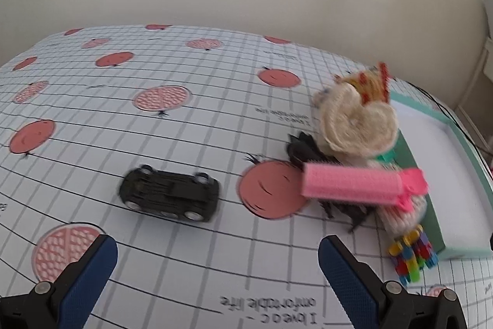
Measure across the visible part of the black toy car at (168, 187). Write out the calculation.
True span ≈ 3.1 cm
Opposite edges: (165, 216), (171, 172)
Apparent span = √((171 − 165)² + (216 − 172)²) = 44 px
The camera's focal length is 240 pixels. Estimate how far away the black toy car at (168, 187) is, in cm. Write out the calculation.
Distance = focal length × true span ÷ apparent span = 240 × 3.1 ÷ 44 = 16.9 cm
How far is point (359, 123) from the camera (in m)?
0.19
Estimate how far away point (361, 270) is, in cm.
7.0
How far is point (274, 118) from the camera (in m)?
0.25
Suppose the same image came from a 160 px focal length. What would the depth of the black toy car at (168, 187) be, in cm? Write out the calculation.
Distance = focal length × true span ÷ apparent span = 160 × 3.1 ÷ 44 = 11.3 cm
